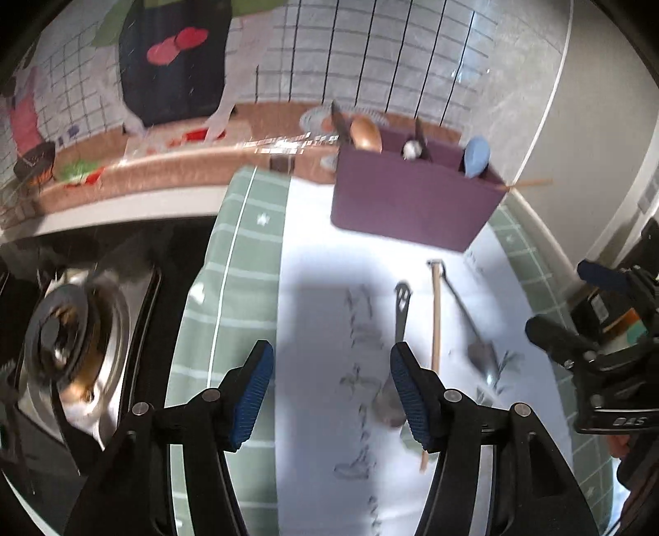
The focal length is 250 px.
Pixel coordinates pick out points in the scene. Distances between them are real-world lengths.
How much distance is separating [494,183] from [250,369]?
300mm

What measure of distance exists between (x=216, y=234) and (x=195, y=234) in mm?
40

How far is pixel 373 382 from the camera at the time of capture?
184 millimetres

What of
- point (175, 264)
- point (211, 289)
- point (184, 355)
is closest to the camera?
point (184, 355)

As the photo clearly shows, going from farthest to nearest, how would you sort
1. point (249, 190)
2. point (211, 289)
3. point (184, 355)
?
point (249, 190) > point (211, 289) > point (184, 355)

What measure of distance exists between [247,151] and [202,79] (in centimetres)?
12.1

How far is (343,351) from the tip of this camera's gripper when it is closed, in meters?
0.071

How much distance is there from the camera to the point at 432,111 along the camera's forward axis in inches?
10.38

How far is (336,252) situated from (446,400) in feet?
0.663

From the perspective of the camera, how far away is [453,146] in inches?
10.09

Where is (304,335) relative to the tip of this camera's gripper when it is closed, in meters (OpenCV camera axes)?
(-0.020, 0.011, 0.069)

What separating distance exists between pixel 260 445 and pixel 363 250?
20.9 centimetres

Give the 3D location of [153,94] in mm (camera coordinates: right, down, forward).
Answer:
(-228, -237, 200)

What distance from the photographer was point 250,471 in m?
0.127

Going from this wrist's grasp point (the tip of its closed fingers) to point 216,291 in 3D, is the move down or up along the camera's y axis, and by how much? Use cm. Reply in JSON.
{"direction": "up", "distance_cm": 2.4}

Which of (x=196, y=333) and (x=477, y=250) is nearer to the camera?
(x=196, y=333)

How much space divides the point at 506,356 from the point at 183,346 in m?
0.297

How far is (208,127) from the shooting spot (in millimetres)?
259

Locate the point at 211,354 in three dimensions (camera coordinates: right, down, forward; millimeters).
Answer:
(-90, 57, 171)

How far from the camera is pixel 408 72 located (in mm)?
222

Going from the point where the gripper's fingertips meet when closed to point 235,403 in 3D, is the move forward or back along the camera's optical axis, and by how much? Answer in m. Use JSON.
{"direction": "back", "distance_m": 0.059}

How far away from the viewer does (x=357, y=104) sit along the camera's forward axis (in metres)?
0.259

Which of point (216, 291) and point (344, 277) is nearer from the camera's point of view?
point (216, 291)

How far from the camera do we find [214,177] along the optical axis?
30.6 cm

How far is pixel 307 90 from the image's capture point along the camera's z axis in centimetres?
24.1

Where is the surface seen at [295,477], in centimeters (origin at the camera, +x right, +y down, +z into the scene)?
(-2.3, 13.4, 13.2)

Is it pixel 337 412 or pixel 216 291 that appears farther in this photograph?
pixel 216 291
